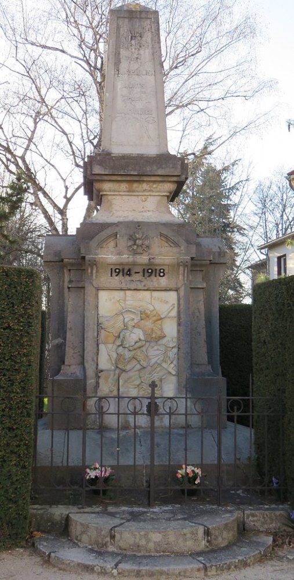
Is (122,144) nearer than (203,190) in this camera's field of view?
Yes

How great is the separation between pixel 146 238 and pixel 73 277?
44.5 inches

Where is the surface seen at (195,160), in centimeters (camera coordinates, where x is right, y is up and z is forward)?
(178, 474, 2030)

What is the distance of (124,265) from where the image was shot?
7.26 m

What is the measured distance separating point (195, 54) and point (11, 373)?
17.2 m

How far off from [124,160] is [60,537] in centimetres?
486

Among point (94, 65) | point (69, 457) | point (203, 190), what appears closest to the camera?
point (69, 457)

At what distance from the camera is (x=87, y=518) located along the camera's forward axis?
15.9 ft

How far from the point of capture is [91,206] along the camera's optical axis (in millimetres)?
19312

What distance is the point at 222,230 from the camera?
27.2 m

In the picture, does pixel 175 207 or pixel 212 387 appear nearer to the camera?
pixel 212 387

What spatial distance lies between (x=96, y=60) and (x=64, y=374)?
49.0 ft

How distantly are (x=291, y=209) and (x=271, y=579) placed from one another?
30.7 m

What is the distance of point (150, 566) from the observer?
4297 mm

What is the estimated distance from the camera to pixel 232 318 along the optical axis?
11727 mm

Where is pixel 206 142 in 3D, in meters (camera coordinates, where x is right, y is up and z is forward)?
(2.41, 6.02, 22.62)

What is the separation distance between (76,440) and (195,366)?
1.90 metres

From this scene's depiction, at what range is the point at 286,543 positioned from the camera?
16.1 ft

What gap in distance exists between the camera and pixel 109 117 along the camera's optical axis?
803 centimetres

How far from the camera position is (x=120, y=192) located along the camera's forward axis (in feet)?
25.7

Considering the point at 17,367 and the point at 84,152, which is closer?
the point at 17,367

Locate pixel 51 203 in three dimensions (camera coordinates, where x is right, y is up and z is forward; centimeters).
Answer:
(-346, 316, 2019)

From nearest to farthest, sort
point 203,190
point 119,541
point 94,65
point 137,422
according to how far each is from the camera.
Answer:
point 119,541, point 137,422, point 94,65, point 203,190
